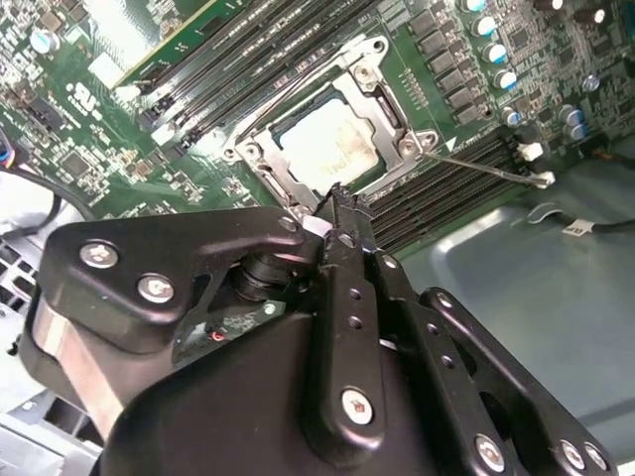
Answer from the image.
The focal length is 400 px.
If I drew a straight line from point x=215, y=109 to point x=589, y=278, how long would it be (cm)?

19.6 centimetres

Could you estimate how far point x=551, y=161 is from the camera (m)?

0.222 metres

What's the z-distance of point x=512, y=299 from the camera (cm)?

19.2 centimetres

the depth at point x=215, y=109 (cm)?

20.1 centimetres

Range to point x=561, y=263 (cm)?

19.1 centimetres

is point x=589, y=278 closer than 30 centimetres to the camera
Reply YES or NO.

YES

